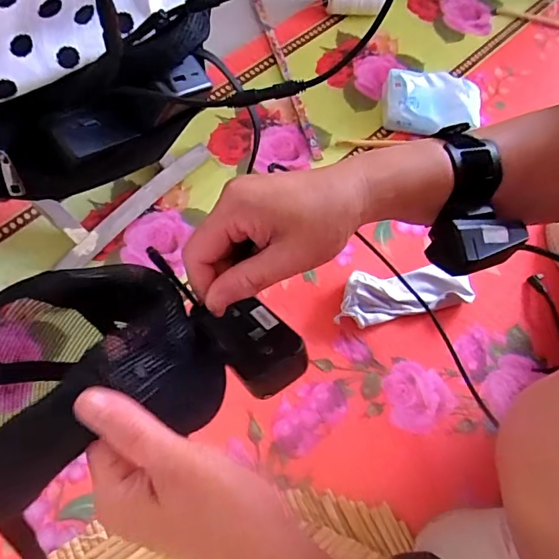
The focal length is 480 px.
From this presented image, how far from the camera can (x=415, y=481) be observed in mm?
546

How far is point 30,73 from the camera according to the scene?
13.29 inches

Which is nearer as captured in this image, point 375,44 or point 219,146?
point 219,146

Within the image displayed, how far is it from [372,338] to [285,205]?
1.231 ft

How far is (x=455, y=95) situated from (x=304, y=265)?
0.574m

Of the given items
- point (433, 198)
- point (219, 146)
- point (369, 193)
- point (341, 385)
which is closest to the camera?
point (369, 193)

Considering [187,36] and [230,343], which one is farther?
[187,36]

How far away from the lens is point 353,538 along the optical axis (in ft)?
1.654

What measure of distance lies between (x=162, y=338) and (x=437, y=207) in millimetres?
199

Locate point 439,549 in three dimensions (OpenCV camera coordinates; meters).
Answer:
(0.165, 0.278, 0.492)

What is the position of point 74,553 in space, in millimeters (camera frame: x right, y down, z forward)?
(-204, 273, 477)

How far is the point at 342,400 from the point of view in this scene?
576 mm

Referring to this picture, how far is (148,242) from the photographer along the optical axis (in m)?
0.640

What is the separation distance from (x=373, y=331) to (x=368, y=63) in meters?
0.471

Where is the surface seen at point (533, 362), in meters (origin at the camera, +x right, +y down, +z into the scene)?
(0.324, 0.106, 0.612)

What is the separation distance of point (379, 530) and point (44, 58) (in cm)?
53.8

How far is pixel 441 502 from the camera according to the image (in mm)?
537

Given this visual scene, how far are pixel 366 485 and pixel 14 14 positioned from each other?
1.751 ft

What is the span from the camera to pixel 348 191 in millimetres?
284

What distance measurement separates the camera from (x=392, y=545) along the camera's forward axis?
50.9cm

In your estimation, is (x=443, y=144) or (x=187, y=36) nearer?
(x=443, y=144)

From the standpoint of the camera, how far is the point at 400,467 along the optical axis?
0.551 m

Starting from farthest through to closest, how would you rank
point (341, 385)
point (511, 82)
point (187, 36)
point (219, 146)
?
point (511, 82) > point (219, 146) > point (341, 385) > point (187, 36)
